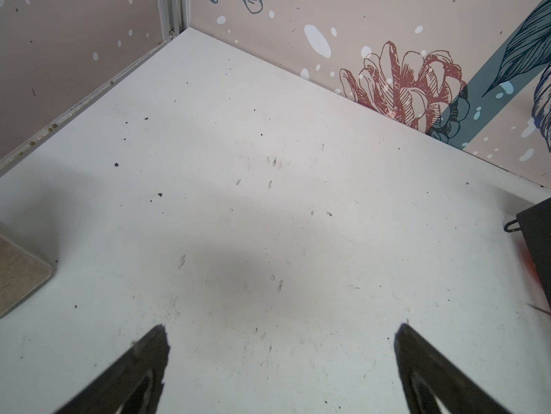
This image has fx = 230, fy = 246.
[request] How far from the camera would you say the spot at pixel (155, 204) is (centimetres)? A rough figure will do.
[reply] 25 centimetres, roughly.
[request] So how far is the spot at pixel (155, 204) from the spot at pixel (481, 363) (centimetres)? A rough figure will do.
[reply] They're about 39 centimetres apart.
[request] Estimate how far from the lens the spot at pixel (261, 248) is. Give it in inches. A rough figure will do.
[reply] Roughly 10 inches from the viewpoint.
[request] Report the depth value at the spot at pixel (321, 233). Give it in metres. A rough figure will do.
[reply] About 0.28 metres.
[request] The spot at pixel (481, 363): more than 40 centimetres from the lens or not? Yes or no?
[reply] no
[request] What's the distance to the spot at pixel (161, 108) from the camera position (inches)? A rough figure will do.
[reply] The camera is 12 inches from the spot at pixel (161, 108).
